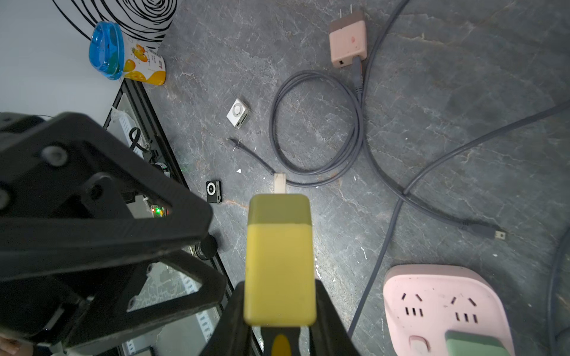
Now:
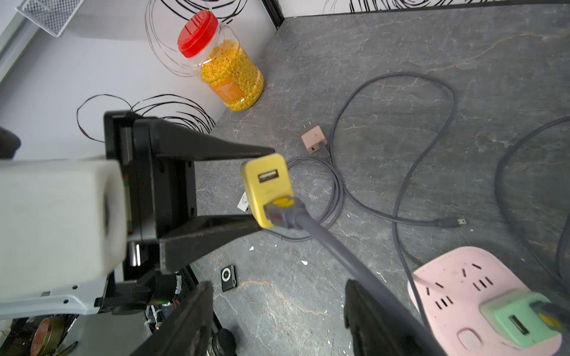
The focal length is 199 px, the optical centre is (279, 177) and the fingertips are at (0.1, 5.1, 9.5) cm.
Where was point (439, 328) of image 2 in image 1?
[396, 326]
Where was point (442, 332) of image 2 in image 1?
[397, 330]
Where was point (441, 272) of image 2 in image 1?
[429, 289]
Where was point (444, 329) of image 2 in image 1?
[401, 329]
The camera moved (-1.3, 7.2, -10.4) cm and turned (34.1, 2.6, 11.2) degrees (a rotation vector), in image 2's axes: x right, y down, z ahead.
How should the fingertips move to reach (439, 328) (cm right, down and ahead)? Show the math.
Match in image 1: (396, 326)
Lens distortion: small
With the camera's turn undone = (396, 326) rotated by (-34.1, -2.6, -11.2) degrees = (590, 627)
Shift in y = 627 − 328 = 299 px
Pixels from centre = 627 − 177 = 450 px
Depth = (focal length × move down − pixels from centre × move ahead) ÷ shift = (199 × 7.2 − 450 × (-10.4)) ÷ 299 = (1432.8 − (-4680)) ÷ 299 = 6112.8 ÷ 299 = 20.4 cm
Right of the camera ≈ 16.5 cm
Down from the camera ≈ 14.4 cm
From the fingertips = (right, down, depth) − fingertips = (16.5, 14.4, 20.4) − (0.1, 5.1, 9.5) = (16.4, 9.3, 10.9) cm
Would closing now pinch that exact spot? no
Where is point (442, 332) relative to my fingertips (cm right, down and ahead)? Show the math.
Match in image 1: (397, 330)
Lens distortion: small
With the camera's turn undone = (397, 330) rotated by (-34.1, -2.6, -11.2) degrees = (601, 644)
Shift in y = 644 − 332 = 312 px
Pixels from centre = 644 − 177 = 467 px
Depth = (focal length × move down − pixels from centre × move ahead) ÷ shift = (199 × 7.2 − 467 × (-10.4)) ÷ 312 = (1432.8 − (-4856.8)) ÷ 312 = 6289.6 ÷ 312 = 20.2 cm
Right of the camera ≈ 16.6 cm
Down from the camera ≈ 14.7 cm
From the fingertips = (right, down, depth) − fingertips = (16.6, 14.7, 20.2) − (0.1, 5.1, 9.5) = (16.5, 9.6, 10.7) cm
Would closing now pinch that exact spot? no
